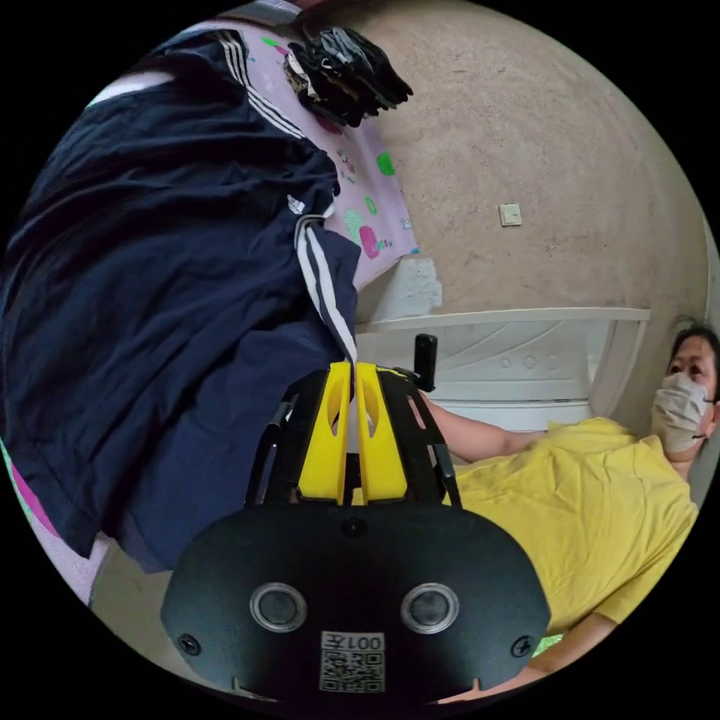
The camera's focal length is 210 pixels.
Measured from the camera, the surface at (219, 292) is 7.5 inches away.
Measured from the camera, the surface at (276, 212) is 9.7 inches away.
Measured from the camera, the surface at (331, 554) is 1.6 inches away.
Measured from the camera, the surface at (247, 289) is 8.4 inches away.
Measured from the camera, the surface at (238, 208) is 7.7 inches away.
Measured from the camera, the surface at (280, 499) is 2.2 inches away.
